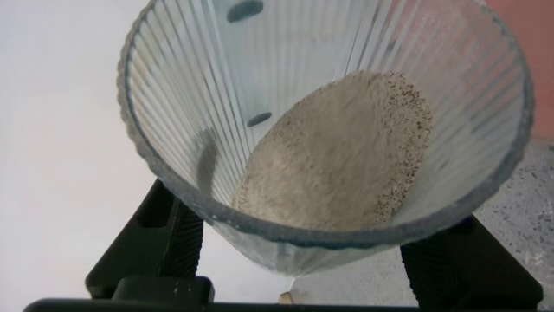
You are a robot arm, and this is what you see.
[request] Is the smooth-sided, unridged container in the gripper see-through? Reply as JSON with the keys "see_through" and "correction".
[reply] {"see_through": true, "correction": "The container's sides are ridged, not smooth."}
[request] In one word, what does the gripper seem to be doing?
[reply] Grasping
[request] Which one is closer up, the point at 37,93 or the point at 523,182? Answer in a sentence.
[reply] The point at 523,182 is closest.
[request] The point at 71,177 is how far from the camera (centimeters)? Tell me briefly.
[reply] Maybe 36.2 cm.
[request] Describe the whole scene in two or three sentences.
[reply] A clear, ridged container with a wide round rim sits between two black gripper fingers. A speckled, grey-beige surface shows through its bottom. Around it are a plain white area on the left, a reddish-pink area at the upper right and a speckled grey surface at the lower right.
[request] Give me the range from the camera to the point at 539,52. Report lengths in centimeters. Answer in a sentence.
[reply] It's about 15.6 cm away.
